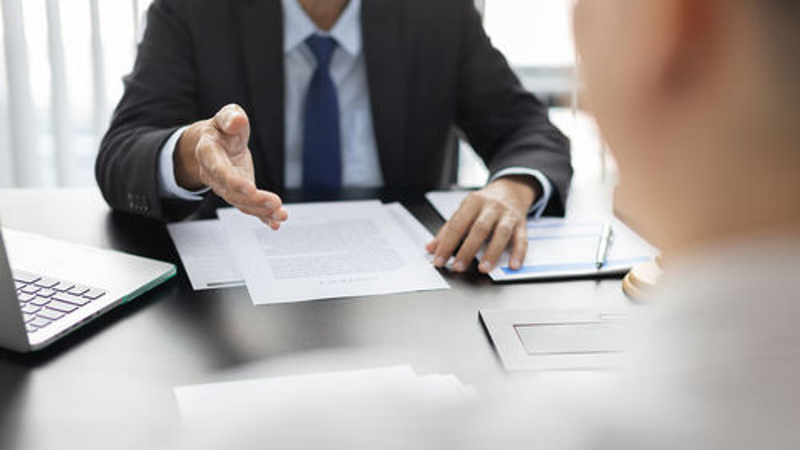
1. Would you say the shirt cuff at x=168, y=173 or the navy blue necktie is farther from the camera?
navy blue necktie
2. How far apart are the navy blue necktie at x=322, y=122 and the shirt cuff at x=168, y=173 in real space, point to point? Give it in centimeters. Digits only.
40
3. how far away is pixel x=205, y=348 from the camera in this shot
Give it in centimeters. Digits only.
119
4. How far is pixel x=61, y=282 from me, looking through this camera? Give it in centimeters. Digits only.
128
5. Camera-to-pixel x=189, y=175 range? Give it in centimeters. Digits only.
153
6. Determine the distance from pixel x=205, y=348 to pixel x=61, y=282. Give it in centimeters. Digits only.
20
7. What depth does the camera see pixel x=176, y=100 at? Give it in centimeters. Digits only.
182
